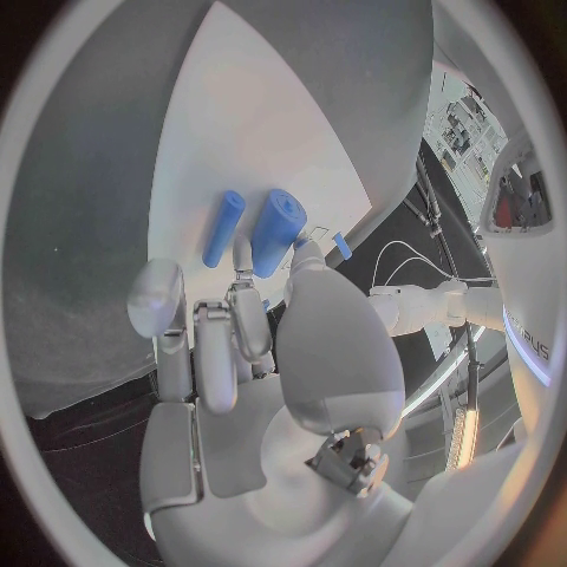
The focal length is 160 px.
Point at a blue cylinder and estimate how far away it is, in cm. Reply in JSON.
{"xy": [230, 209], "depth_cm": 9.4}
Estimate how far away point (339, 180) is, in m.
0.151
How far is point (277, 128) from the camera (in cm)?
7.7
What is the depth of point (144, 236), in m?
0.082
